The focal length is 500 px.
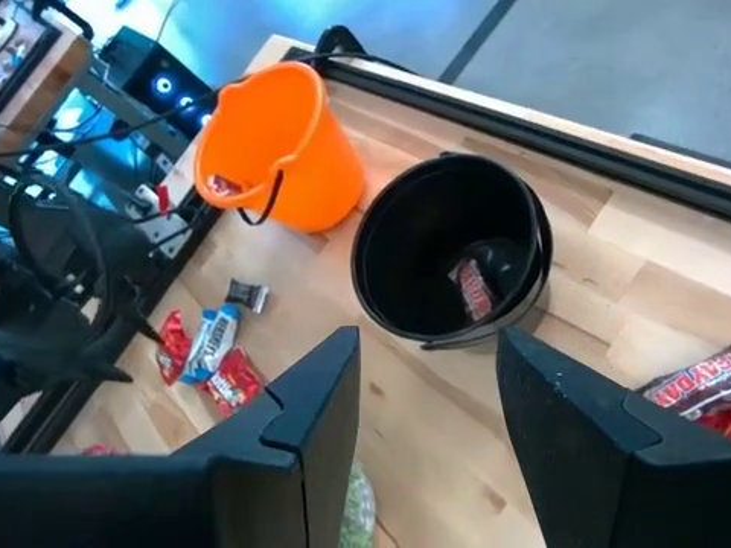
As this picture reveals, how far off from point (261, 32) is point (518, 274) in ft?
8.740

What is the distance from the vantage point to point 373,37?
6.861 feet

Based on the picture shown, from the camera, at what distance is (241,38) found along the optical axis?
274.4cm

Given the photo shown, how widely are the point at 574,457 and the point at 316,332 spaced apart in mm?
474

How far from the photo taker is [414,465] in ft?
1.384

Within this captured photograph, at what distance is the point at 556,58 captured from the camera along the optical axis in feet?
5.032

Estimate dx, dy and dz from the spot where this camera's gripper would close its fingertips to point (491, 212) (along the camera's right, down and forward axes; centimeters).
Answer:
(9.1, -7.0, 30.9)

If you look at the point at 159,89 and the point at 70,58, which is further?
the point at 159,89

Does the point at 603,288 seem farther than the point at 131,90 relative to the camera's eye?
No

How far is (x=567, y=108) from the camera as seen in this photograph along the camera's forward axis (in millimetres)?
1438

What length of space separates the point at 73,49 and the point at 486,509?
155.3 cm

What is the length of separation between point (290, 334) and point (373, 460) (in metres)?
0.175

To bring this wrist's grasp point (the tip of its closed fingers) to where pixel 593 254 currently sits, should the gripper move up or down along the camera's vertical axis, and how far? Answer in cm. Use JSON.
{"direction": "up", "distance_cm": 3.4}

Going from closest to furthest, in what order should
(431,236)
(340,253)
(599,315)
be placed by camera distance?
(599,315)
(431,236)
(340,253)

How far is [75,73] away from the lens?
1.401 m

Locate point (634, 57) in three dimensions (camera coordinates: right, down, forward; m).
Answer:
(0.786, -0.635, 1.386)

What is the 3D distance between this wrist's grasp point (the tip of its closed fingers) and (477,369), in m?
0.330

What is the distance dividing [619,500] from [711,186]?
390 millimetres

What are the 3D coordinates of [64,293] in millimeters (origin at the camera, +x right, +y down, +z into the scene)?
(-230, 15, 392)

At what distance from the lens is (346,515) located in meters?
0.350

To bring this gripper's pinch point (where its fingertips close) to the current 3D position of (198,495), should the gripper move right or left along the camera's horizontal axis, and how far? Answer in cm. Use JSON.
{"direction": "left", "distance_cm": 2.9}

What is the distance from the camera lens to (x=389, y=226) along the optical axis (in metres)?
0.413

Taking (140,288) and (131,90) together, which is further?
(131,90)

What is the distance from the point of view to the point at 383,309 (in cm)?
37.9

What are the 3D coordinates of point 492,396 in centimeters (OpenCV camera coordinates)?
(10.6, 10.2, 40.8)

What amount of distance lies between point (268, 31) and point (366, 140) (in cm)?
234.3

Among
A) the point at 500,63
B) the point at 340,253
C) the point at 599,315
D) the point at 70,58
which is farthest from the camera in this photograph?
the point at 500,63
